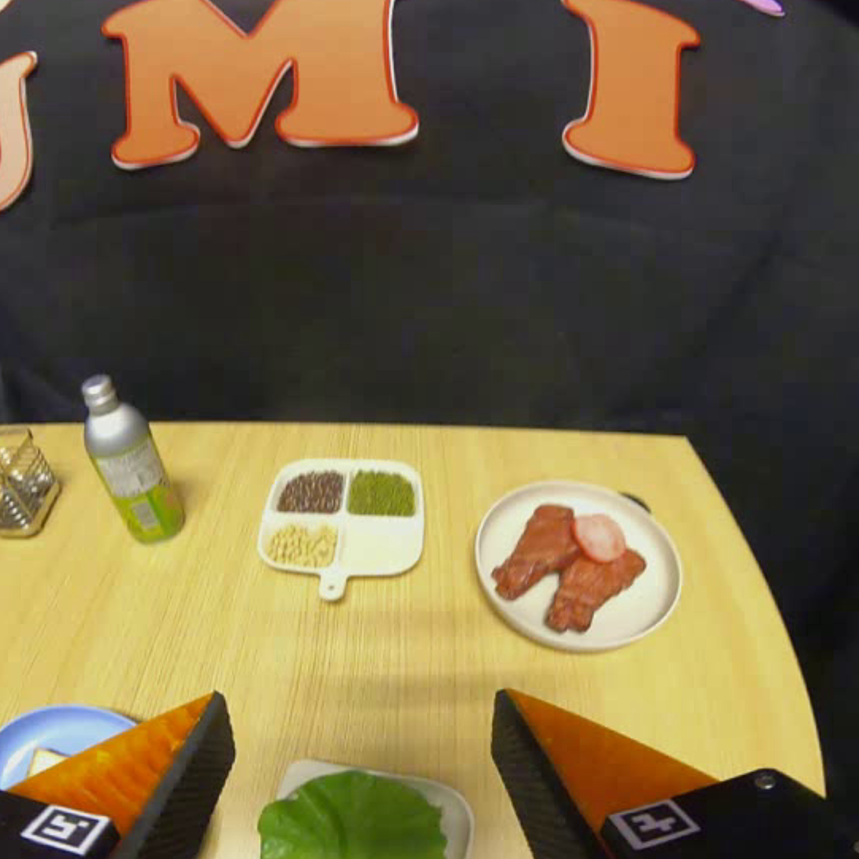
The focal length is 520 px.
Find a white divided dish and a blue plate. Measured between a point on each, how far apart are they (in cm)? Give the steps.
White divided dish: at (396, 546), depth ≈ 48.6 cm
Blue plate: at (43, 739), depth ≈ 31.4 cm
Gap in the image plane ≈ 33.2 cm
Depth gap = 48.6 − 31.4 = 17.2 cm
Total distance = √(gap in the image plane² + depth gap²) = √(33.2² + 17.2²) = 37.4 cm
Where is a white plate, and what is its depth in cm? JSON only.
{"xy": [654, 597], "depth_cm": 40.9}
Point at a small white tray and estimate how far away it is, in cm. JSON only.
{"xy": [454, 829], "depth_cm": 27.9}
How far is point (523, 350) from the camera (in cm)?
61.9
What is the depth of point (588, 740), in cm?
10.5
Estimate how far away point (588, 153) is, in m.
0.413
